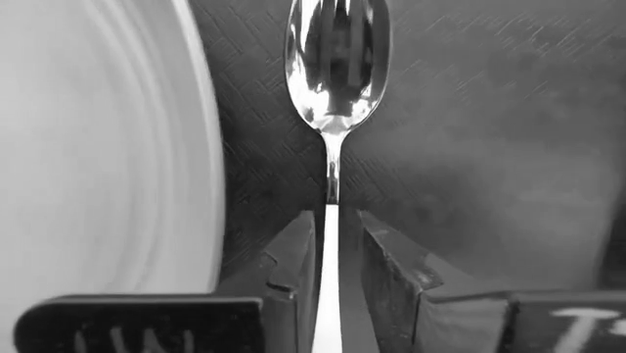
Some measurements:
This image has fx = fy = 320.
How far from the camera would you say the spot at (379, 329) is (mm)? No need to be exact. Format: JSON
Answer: {"result_mm": 83}
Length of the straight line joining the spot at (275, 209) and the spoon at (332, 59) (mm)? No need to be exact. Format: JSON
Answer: {"result_mm": 58}
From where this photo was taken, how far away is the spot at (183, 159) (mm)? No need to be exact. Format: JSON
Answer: {"result_mm": 111}
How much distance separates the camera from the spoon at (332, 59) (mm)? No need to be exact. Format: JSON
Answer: {"result_mm": 104}
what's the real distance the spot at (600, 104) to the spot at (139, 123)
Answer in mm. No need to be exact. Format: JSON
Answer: {"result_mm": 172}
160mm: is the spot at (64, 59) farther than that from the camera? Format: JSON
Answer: {"result": false}
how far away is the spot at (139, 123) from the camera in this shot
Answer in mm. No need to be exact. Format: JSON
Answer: {"result_mm": 113}
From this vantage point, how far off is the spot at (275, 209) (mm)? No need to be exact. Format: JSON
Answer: {"result_mm": 122}
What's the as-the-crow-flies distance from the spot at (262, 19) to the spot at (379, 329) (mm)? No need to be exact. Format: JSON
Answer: {"result_mm": 107}
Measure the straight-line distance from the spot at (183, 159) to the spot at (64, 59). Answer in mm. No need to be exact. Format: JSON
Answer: {"result_mm": 57}
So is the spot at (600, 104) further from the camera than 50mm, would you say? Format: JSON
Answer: {"result": true}
